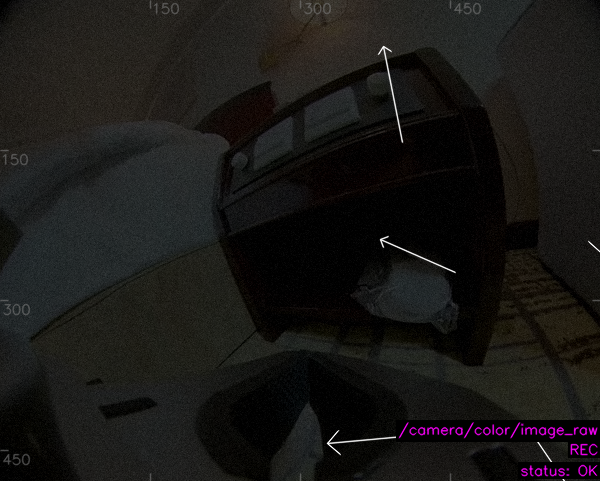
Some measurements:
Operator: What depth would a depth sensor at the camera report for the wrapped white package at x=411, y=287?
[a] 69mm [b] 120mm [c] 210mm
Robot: [c] 210mm
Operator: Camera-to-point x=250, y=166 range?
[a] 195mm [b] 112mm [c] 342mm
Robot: [c] 342mm
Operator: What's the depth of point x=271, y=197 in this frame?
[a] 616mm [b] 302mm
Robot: [b] 302mm
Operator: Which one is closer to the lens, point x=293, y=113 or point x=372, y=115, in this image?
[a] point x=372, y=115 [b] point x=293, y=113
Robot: [a] point x=372, y=115
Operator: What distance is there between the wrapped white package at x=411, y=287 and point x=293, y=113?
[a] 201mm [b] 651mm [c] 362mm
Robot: [c] 362mm
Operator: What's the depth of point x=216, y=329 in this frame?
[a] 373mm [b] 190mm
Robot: [a] 373mm
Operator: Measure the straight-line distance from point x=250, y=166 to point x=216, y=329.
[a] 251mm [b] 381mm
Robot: [b] 381mm
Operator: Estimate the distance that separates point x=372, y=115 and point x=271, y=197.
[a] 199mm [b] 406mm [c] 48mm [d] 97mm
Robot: [a] 199mm
